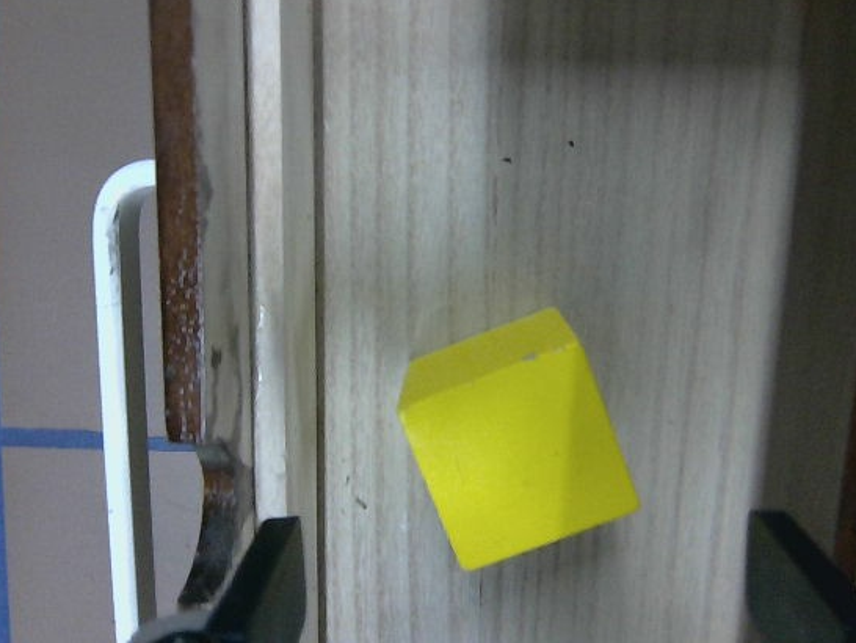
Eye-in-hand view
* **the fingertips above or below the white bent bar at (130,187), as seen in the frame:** below
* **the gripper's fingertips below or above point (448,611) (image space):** above
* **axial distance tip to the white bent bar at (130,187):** 42 millimeters
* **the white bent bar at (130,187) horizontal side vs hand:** left
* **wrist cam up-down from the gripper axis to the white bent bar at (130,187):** up by 75 millimeters
